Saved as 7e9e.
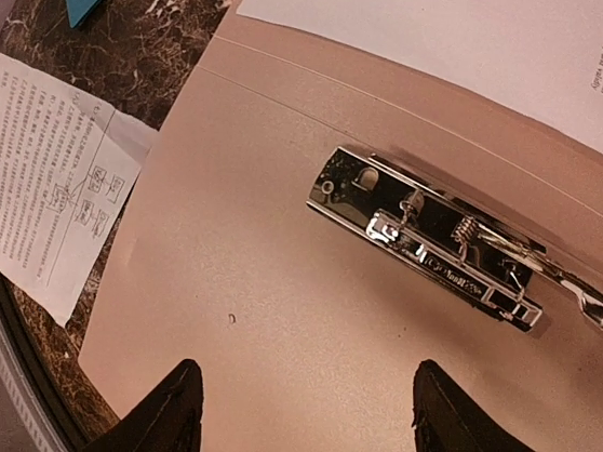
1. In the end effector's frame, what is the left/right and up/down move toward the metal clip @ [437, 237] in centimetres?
Right by 4.9 cm / up by 1.4 cm
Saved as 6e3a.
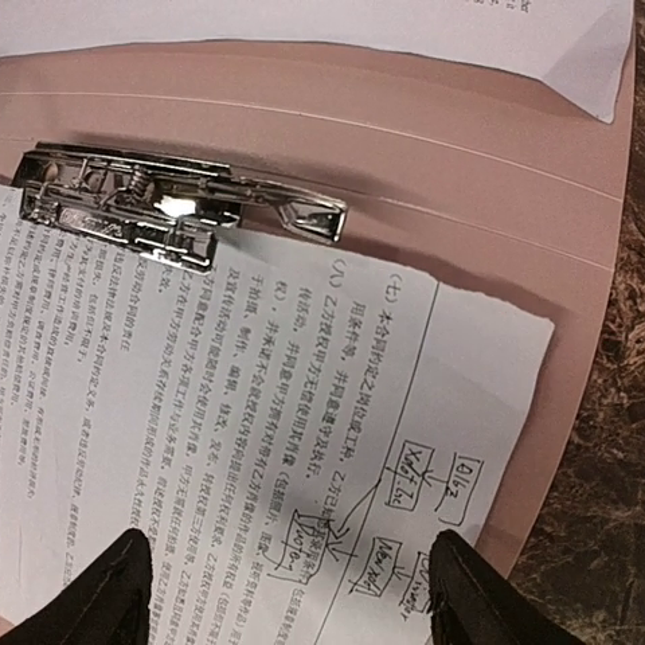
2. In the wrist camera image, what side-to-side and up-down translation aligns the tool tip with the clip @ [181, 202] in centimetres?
Left by 3.0 cm / up by 6.5 cm
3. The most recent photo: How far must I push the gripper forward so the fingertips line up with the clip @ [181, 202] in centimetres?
Approximately 6.0 cm
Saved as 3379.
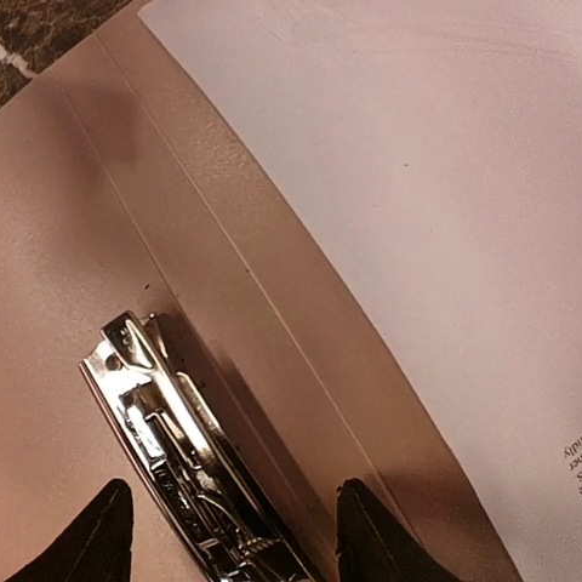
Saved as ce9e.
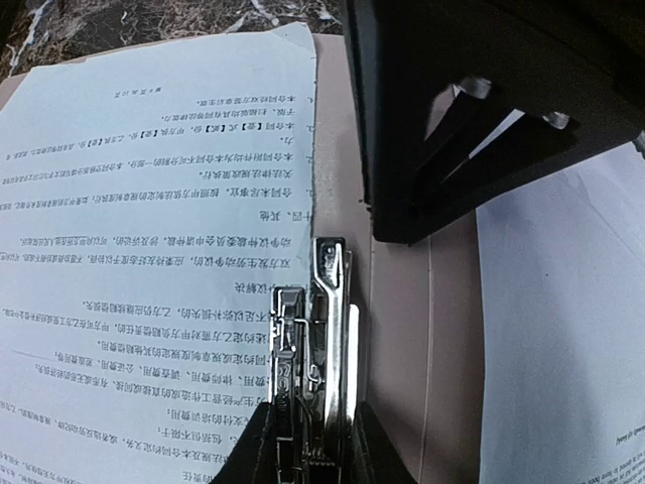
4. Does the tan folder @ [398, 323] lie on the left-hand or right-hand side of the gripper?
Right
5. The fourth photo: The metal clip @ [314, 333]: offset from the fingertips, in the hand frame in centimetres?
Right by 0.0 cm / up by 1.8 cm / forward by 1.9 cm
